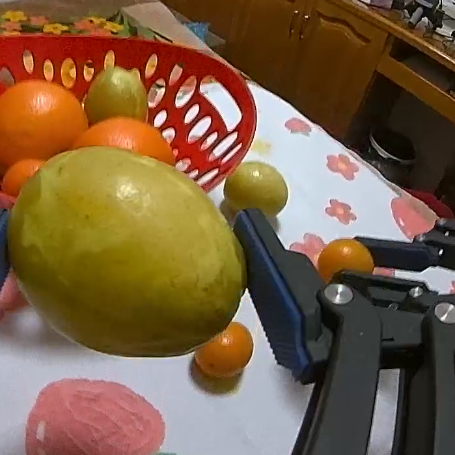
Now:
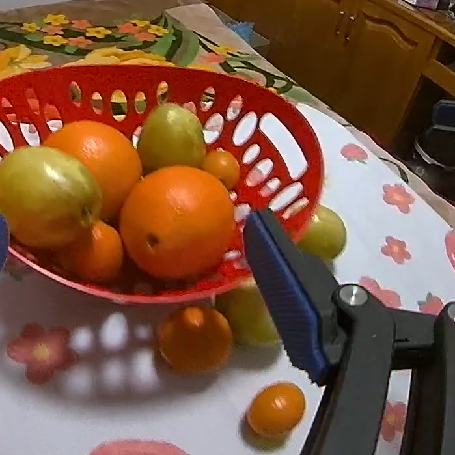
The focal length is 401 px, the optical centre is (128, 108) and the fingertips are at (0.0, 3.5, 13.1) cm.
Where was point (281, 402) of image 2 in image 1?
[228, 339]
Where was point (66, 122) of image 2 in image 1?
[19, 82]
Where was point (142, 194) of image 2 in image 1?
[85, 139]
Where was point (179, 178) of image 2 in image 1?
[121, 126]
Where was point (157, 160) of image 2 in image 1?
[102, 117]
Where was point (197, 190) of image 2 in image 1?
[136, 135]
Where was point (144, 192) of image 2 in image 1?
[86, 138]
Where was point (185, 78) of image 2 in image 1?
[131, 48]
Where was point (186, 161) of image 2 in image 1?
[128, 114]
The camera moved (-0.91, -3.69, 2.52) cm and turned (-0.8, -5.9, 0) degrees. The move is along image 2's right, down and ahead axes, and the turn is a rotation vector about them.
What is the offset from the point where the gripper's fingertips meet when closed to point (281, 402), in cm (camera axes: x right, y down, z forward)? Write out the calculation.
Match in image 1: (228, 339)
Lens distortion: too large to triangulate
Depth ~ 16.9 cm
Right of the camera ~ 8.7 cm
Down from the camera ~ 16.6 cm
Offset = (right, down, depth) - fingertips = (8.7, 16.6, 16.9) - (0.0, 3.5, 13.1) = (8.7, 13.1, 3.8) cm
Between the fingers? no
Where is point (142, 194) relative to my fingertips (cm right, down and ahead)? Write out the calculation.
Match in image 1: (85, 139)
Lens distortion: small
Corrected for the turn = (85, 139) rotated by (0.8, 5.9, 0) degrees = (126, 133)
Parallax in y = 133 - 194 = -61 px
Pixels from centre = 133 - 108 = 25 px
Depth = (focal length * move down - pixels from centre * move ahead) / parallax = (401 * (-3.69) - 25 * 2.52) / (-61) = (-1479.69 - 63) / (-61) = -1542.69 / (-61) = 25.3 cm
Right of the camera = (x - centre x) * depth / focal length = (142 - 128) * 25.3 / 401 = 0.9 cm
Down from the camera = (y - centre y) * depth / focal length = (194 - 108) * 25.3 / 401 = 5.4 cm
Offset = (right, down, depth) - fingertips = (0.9, 5.4, 25.3) - (0.0, 3.5, 13.1) = (0.9, 1.9, 12.2) cm
Between the fingers? no
